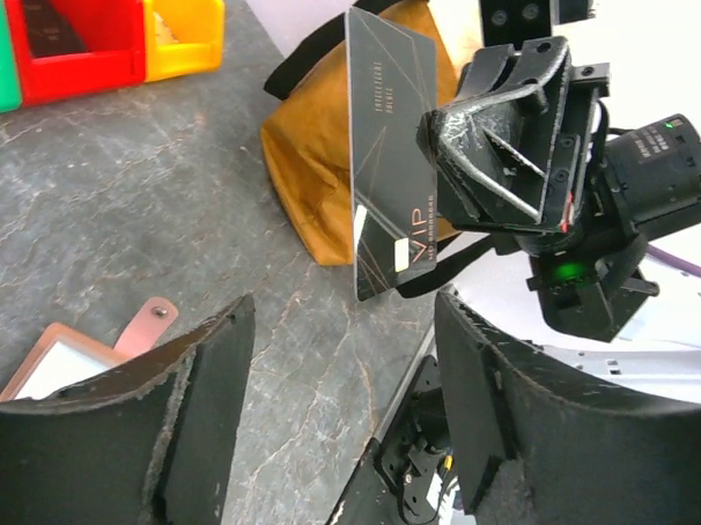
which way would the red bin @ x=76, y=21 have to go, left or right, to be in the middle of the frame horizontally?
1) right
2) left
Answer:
1
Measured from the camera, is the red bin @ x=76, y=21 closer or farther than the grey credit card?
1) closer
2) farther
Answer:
2
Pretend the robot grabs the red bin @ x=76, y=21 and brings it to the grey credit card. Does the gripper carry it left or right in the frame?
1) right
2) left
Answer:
1
